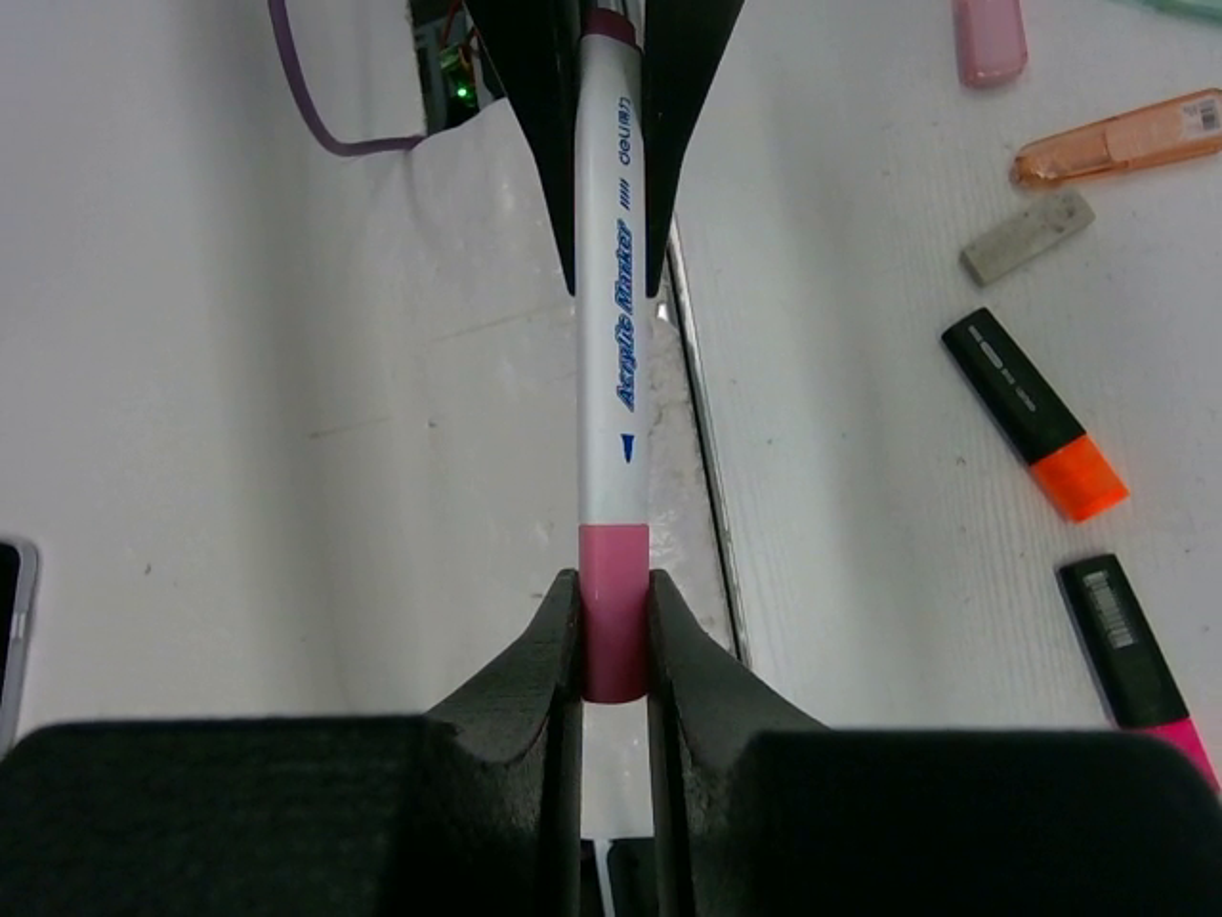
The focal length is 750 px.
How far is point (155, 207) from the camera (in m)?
0.495
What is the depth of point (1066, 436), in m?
0.328
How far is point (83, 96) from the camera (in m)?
0.515
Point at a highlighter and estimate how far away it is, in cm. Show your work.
Pixel: (1045, 434)
Edge pixels: (962, 321), (1101, 511)
Apparent size = √((1101 − 962)² + (511 − 321)²) = 235 px
True size ≈ 10.3 cm
Depth = focal length × true size ÷ apparent size = 750 × 10.3 ÷ 235 = 32.9 cm
